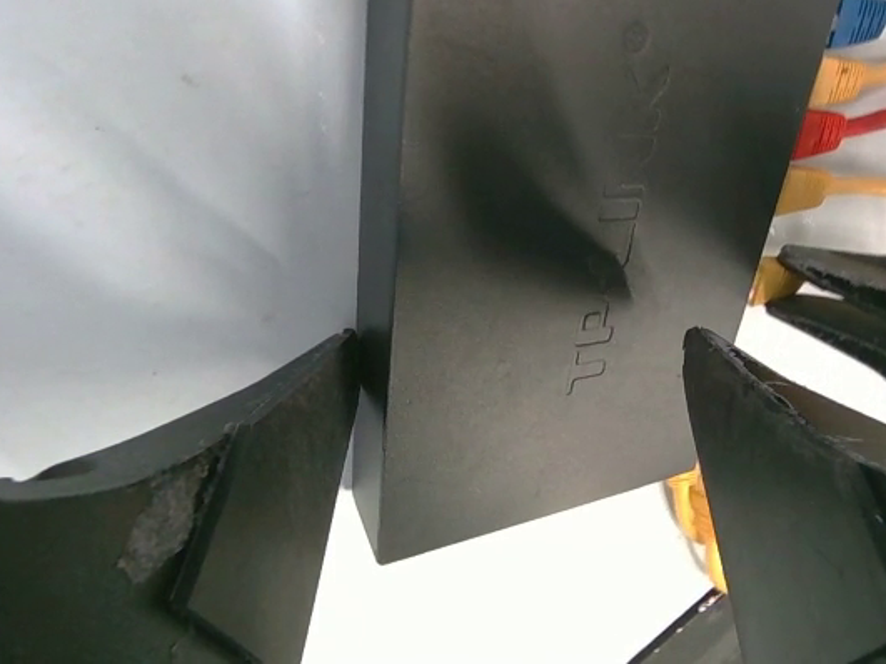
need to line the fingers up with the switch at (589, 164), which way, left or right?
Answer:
right
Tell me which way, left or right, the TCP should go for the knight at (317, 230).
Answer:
I can't find the knight in this picture.
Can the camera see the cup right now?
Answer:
no
